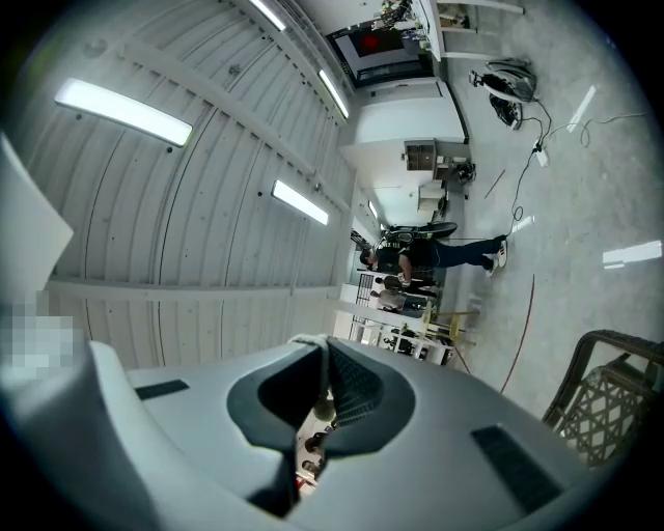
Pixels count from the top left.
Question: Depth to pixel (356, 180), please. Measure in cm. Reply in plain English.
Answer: 387cm or so.

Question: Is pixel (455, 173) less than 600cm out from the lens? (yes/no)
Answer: yes

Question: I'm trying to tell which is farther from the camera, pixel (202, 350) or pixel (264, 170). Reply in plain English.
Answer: The more distant is pixel (264, 170).

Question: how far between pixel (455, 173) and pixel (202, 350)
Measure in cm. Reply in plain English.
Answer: Roughly 539cm.

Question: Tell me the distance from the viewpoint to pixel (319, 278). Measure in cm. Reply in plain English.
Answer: I'd say 340cm.

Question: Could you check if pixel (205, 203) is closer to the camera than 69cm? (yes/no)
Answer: no

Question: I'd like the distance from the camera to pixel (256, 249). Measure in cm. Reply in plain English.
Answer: Its depth is about 197cm.

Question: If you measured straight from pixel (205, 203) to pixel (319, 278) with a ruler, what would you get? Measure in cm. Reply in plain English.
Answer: Somewhere around 253cm.

